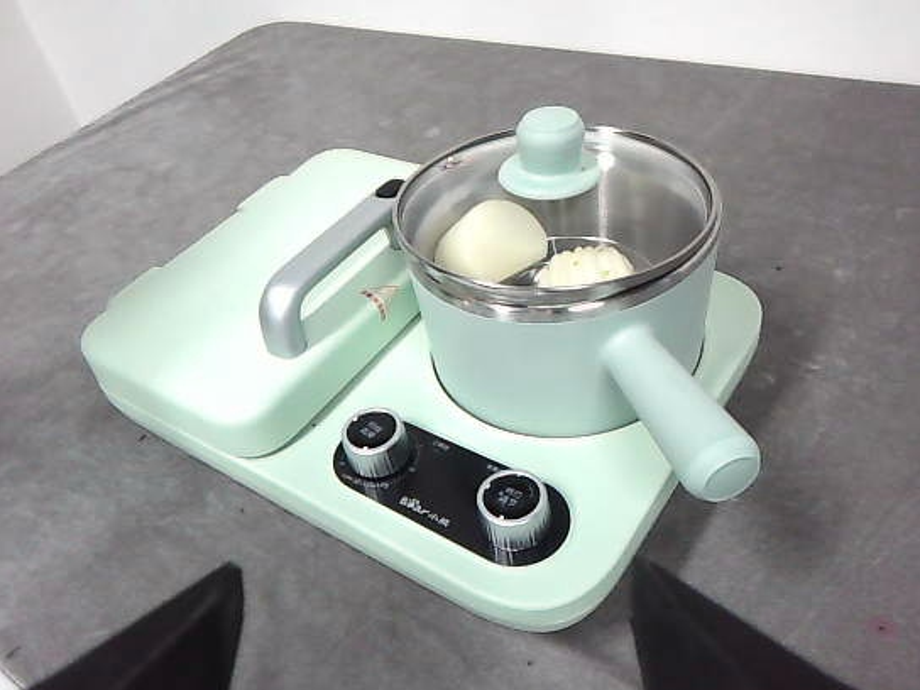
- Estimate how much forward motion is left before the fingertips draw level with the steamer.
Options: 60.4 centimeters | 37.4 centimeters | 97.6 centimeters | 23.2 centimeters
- 23.2 centimeters
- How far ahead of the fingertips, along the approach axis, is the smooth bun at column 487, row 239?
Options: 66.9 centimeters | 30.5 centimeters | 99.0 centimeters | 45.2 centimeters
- 30.5 centimeters
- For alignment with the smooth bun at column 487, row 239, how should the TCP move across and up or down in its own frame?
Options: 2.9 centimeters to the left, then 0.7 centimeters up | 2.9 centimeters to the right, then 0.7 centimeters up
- 2.9 centimeters to the right, then 0.7 centimeters up
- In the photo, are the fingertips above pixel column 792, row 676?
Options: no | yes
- yes
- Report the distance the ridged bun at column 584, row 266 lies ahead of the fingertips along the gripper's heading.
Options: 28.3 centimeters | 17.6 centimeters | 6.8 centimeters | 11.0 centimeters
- 28.3 centimeters
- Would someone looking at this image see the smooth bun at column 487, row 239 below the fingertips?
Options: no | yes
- no
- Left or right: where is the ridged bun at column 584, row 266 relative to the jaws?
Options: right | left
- right
